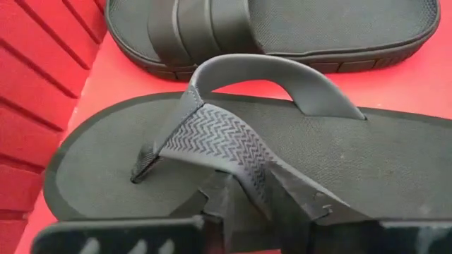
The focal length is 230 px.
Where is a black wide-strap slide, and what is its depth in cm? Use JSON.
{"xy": [350, 35], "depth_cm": 16.6}
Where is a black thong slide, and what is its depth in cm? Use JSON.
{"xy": [135, 163], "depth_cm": 13.6}
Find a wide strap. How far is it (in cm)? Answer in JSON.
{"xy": [200, 30], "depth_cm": 14.6}
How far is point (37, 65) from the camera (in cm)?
16.4
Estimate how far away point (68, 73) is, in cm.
19.1
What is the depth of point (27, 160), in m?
0.161
